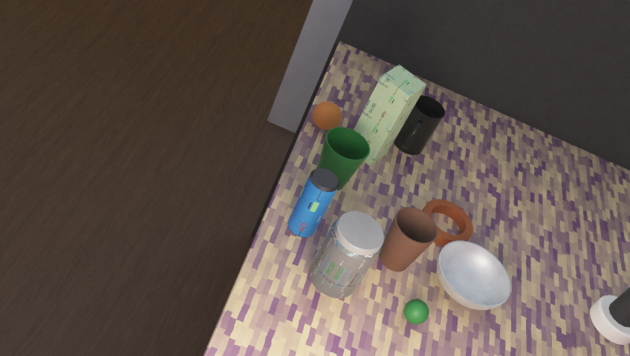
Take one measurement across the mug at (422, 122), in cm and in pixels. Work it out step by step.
True size ~ 13.0 cm
Edge pixels: (405, 152), (435, 100)
Size in the image = sqrt((435 - 405)**2 + (152 - 100)**2) = 60 px
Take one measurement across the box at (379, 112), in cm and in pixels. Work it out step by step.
True size ~ 8.4 cm
Edge pixels: (366, 105), (402, 125)
Size in the image = sqrt((402 - 366)**2 + (125 - 105)**2) = 41 px
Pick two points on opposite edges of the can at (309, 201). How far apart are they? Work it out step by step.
True size ~ 5.2 cm
Edge pixels: (299, 196), (326, 209)
Size in the image = sqrt((326 - 299)**2 + (209 - 196)**2) = 30 px
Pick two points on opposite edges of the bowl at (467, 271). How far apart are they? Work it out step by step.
True size ~ 14.3 cm
Edge pixels: (443, 247), (500, 304)
Size in the image = sqrt((500 - 443)**2 + (304 - 247)**2) = 81 px
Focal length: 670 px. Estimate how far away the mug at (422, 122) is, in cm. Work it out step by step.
Depth = focal length * true size / size in the image = 670 * 13.0 / 60 = 145.2 cm
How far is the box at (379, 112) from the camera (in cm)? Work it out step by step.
Depth = focal length * true size / size in the image = 670 * 8.4 / 41 = 137.3 cm
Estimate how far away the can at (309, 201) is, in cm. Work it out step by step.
Depth = focal length * true size / size in the image = 670 * 5.2 / 30 = 116.1 cm
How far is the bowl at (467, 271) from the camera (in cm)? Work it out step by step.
Depth = focal length * true size / size in the image = 670 * 14.3 / 81 = 118.3 cm
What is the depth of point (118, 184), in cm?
221.9
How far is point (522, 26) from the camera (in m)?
1.566
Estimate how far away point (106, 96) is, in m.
2.482
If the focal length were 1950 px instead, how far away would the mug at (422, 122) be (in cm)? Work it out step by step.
Depth = focal length * true size / size in the image = 1950 * 13.0 / 60 = 422.5 cm
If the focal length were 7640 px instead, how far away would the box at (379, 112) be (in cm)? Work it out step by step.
Depth = focal length * true size / size in the image = 7640 * 8.4 / 41 = 1565.3 cm
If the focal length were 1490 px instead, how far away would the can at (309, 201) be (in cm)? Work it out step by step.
Depth = focal length * true size / size in the image = 1490 * 5.2 / 30 = 258.3 cm
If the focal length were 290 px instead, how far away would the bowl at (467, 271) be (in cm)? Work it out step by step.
Depth = focal length * true size / size in the image = 290 * 14.3 / 81 = 51.2 cm
